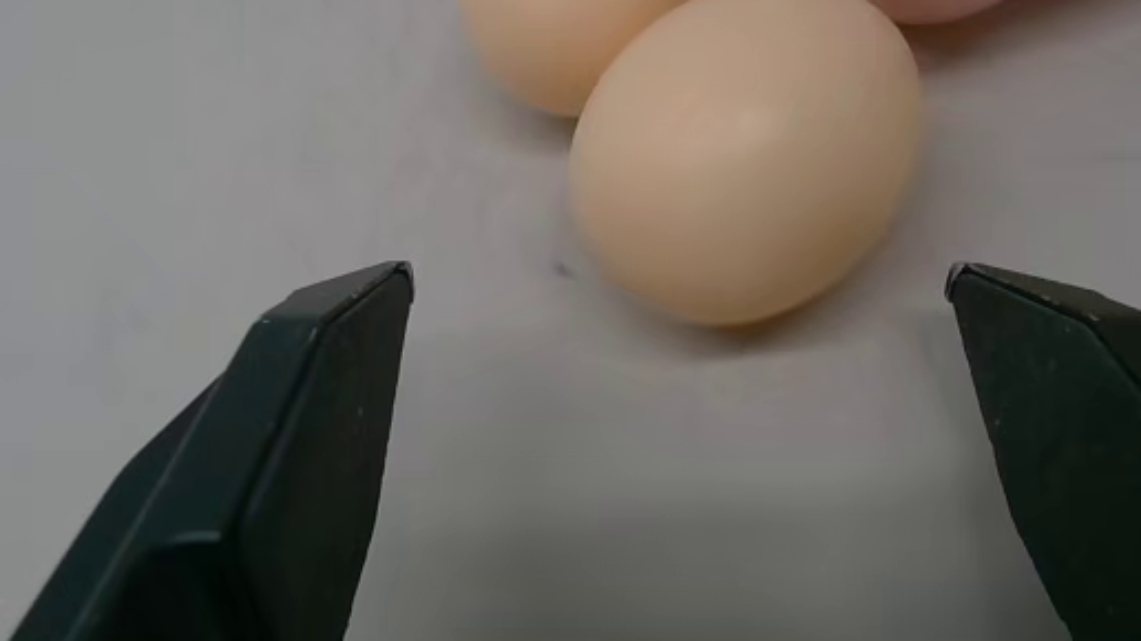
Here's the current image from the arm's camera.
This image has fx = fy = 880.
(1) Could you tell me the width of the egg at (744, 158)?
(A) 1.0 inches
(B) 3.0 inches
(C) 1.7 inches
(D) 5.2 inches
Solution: (C)
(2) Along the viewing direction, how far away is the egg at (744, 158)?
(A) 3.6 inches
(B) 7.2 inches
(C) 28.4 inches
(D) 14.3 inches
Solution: (A)
